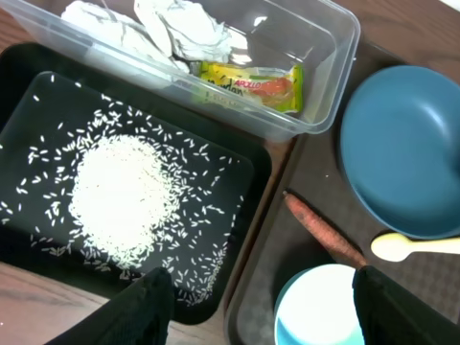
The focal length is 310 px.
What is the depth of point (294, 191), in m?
0.367
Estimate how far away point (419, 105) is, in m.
0.410
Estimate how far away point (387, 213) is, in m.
0.374
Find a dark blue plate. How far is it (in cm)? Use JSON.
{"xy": [415, 138], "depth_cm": 40.6}
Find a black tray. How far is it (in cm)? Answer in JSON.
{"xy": [6, 118], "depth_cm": 30.2}
